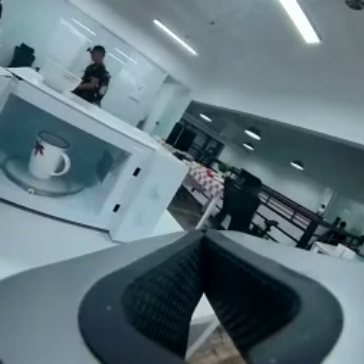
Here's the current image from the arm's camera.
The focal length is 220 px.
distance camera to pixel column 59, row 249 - 42 cm.
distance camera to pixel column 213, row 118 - 551 cm.
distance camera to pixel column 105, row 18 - 416 cm.
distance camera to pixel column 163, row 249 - 10 cm.
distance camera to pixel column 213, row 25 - 406 cm.
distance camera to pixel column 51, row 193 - 47 cm.
